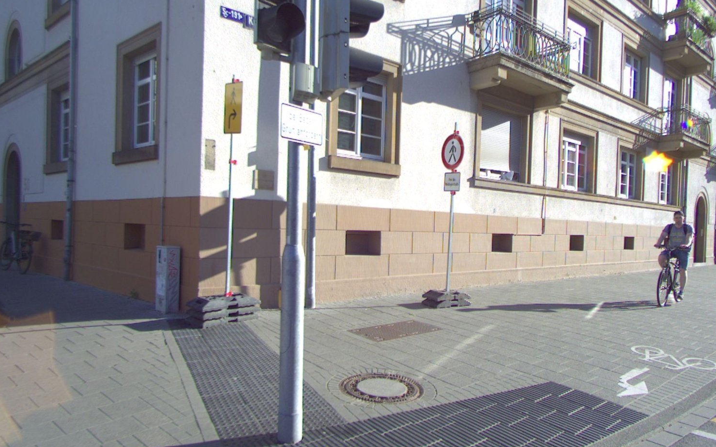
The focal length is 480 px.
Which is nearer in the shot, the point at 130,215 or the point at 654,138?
the point at 130,215

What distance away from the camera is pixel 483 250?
34.9ft

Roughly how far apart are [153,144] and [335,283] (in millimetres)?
3550

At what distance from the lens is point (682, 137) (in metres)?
16.5

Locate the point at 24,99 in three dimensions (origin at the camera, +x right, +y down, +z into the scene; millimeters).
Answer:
(-8377, -3000, 12307)

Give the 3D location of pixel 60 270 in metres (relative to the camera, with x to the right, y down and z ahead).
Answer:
(-6.33, 0.98, 10.33)

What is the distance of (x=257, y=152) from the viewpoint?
7.18 meters

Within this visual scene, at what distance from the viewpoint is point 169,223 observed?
7.25m

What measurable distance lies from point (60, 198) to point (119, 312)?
5.32 metres

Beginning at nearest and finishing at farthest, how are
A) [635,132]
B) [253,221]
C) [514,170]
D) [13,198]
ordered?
1. [253,221]
2. [514,170]
3. [13,198]
4. [635,132]

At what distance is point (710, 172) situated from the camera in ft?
67.4

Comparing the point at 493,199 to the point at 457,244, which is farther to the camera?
the point at 493,199

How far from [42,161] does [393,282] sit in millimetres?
8621

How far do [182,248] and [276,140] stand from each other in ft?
6.75

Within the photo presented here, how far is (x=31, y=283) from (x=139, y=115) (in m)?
3.78

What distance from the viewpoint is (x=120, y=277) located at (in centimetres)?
834

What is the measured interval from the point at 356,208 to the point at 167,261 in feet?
10.4

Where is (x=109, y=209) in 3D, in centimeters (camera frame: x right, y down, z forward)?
(-443, -24, 869)

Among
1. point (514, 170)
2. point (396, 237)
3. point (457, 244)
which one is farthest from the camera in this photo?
point (514, 170)

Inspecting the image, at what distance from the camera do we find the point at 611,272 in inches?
561

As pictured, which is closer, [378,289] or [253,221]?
[253,221]

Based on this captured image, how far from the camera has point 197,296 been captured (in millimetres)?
6305

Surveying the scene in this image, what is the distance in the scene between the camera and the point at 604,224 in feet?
47.0
